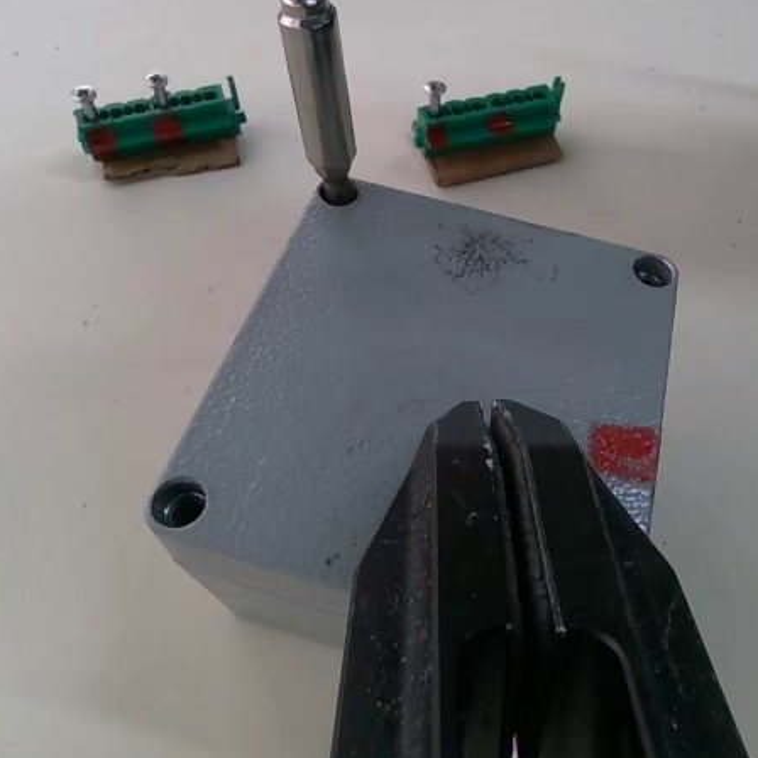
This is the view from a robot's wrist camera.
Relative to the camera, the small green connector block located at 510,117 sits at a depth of 20.9 cm.
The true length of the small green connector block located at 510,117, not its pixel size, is 4.7 cm.
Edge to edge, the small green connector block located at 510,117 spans 1.5 cm.
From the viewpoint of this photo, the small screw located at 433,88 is 19.8 cm away.
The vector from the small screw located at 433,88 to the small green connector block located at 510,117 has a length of 2.7 cm.
